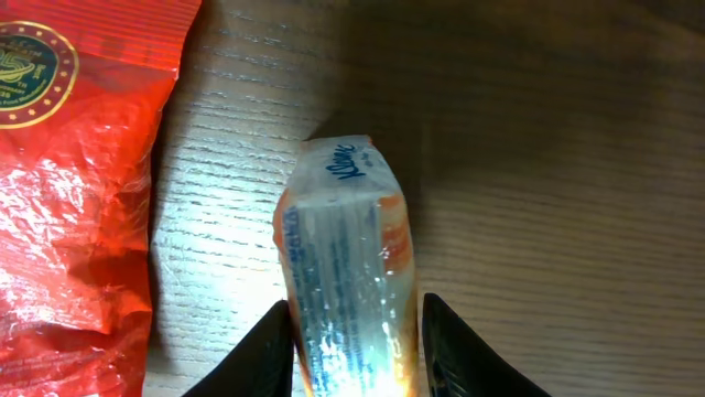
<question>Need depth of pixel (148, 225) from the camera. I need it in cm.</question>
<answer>About 12.4 cm.</answer>
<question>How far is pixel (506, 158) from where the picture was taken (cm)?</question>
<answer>12.3 cm, roughly.</answer>
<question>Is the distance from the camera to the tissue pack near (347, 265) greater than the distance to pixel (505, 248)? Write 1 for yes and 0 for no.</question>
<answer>0</answer>
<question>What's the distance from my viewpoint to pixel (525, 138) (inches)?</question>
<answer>4.7 in.</answer>
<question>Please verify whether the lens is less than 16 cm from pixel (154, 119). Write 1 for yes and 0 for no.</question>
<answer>1</answer>
